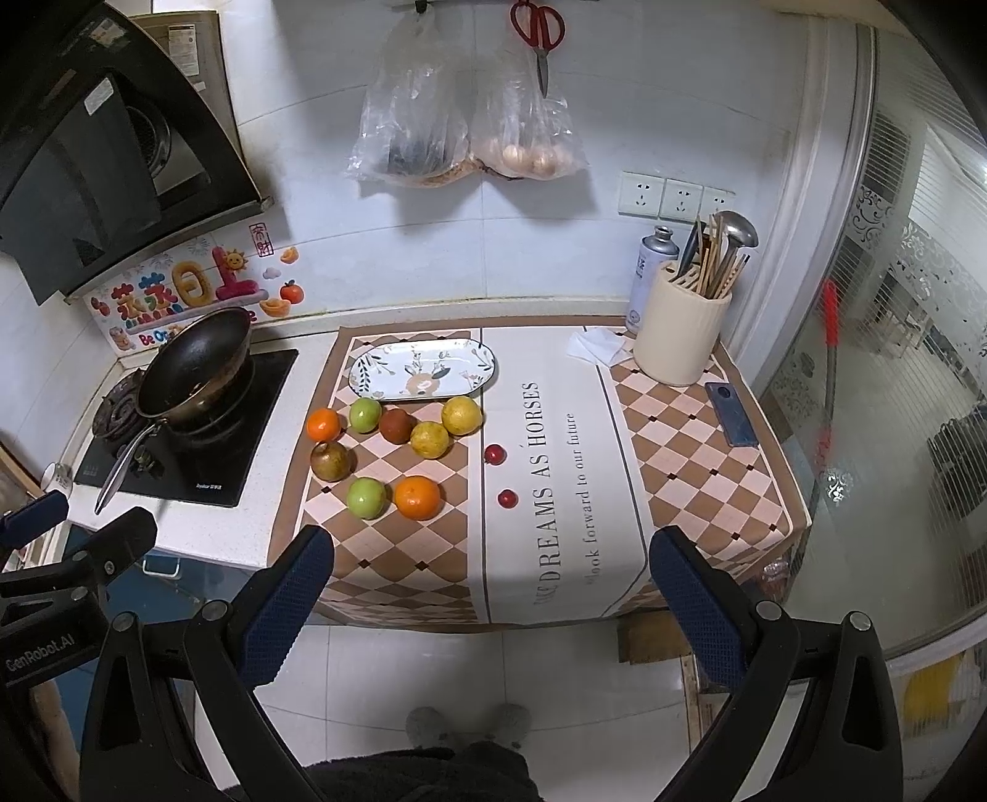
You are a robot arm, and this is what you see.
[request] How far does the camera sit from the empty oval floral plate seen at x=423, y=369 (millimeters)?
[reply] 714 mm.
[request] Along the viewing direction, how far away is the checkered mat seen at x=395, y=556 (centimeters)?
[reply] 48.7 cm.
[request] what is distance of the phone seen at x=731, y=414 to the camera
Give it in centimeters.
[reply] 62.0 cm.
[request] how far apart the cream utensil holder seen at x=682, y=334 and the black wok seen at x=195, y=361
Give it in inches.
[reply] 39.4 in.
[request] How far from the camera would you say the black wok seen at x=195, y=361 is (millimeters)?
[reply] 662 mm.
